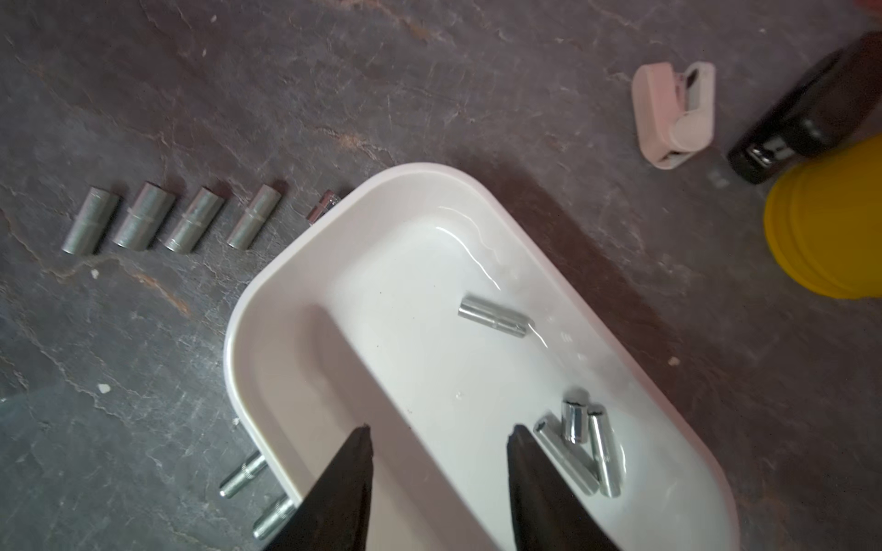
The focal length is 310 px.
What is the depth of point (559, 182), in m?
0.23
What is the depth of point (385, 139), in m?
0.23
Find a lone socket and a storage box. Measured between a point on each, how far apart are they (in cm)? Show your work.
Lone socket: pixel (494, 317), depth: about 21.1 cm
Storage box: pixel (295, 253), depth: about 16.2 cm
Difference in the image plane: about 12.0 cm
Depth difference = 21.1 - 16.2 = 4.9 cm
Distance = sqrt(difference in the image plane^2 + depth difference^2) = sqrt(12.0^2 + 4.9^2) = 13.0 cm
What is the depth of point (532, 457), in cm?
7.9
